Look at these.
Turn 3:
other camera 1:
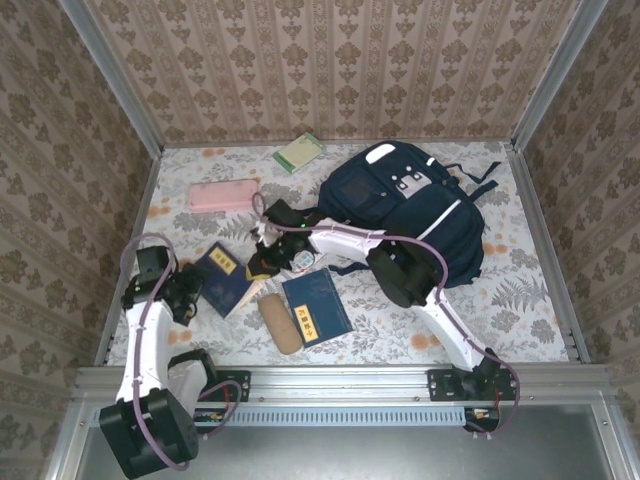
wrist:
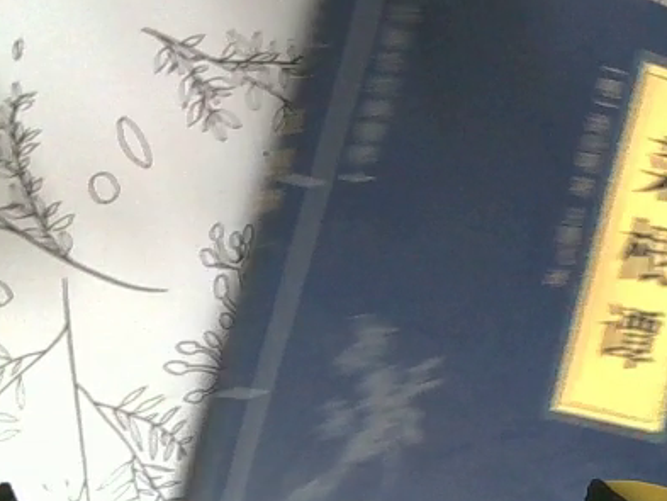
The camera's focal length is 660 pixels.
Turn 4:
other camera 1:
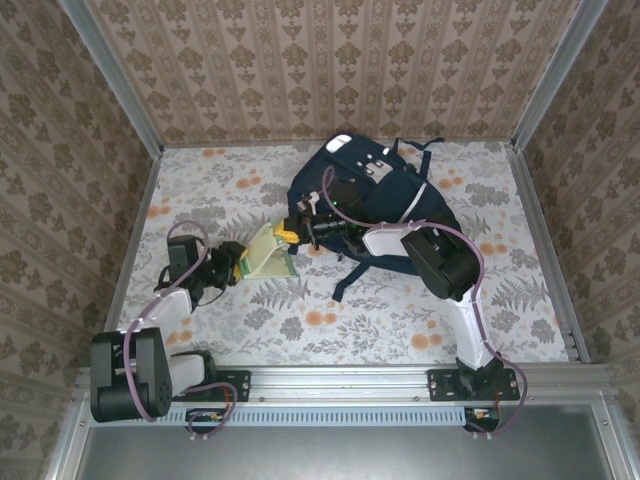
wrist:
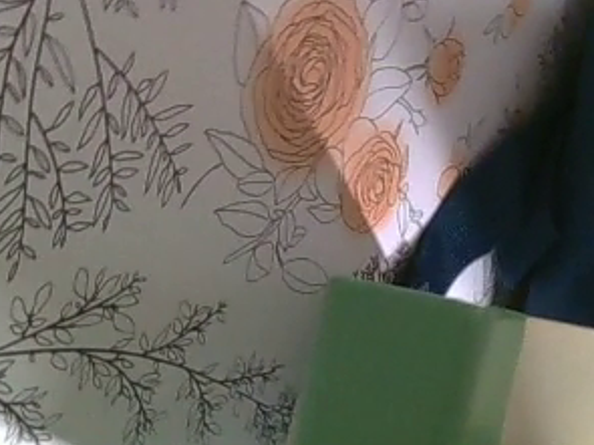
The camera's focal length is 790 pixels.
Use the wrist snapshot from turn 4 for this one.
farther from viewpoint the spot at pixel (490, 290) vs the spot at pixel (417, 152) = the spot at pixel (490, 290)
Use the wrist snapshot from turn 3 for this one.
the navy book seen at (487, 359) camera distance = 6.6 inches
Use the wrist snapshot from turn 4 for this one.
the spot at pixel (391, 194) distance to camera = 8.3 inches
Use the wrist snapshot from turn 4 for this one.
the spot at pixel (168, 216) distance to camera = 5.9 inches
